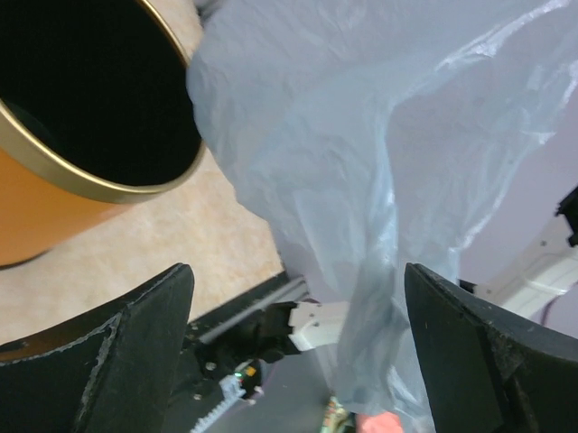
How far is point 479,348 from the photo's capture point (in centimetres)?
8.5

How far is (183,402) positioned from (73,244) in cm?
28.5

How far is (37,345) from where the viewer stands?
7.2 centimetres

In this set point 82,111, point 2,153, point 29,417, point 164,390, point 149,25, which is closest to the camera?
point 29,417

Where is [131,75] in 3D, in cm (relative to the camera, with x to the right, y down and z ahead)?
(-17.7, -15.9, 44.0)

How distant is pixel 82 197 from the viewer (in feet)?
0.98

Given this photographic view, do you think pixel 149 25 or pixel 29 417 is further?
pixel 149 25

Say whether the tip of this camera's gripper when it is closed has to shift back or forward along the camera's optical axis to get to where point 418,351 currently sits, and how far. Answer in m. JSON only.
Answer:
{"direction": "back", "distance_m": 0.020}

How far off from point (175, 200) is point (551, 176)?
0.69m

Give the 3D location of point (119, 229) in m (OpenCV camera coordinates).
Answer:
(-0.256, 0.020, 0.595)

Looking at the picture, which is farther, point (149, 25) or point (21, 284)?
point (21, 284)

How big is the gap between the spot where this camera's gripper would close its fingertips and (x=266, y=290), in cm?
72.6

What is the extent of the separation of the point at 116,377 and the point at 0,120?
236 mm

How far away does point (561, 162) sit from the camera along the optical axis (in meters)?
0.70

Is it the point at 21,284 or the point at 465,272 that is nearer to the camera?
the point at 21,284

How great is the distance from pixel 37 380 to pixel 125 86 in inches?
17.67

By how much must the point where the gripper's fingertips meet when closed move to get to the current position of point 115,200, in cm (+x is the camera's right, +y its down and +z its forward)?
(-14.0, -3.2, 16.1)

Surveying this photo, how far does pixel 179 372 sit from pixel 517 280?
49.2 centimetres

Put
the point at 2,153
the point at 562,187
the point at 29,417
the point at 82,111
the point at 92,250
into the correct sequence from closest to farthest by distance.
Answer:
the point at 29,417 < the point at 2,153 < the point at 82,111 < the point at 92,250 < the point at 562,187

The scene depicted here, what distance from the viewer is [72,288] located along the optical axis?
0.51m

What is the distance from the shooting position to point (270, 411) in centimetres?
75.0

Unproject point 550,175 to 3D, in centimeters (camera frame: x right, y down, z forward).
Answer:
(48.8, -7.7, 71.1)

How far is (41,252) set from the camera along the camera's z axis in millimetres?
449

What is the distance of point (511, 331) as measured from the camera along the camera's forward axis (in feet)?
0.27

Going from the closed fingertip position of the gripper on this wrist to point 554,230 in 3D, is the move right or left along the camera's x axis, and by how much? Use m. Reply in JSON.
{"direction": "right", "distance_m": 0.293}

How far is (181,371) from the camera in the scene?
604 mm

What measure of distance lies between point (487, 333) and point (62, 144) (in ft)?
1.83
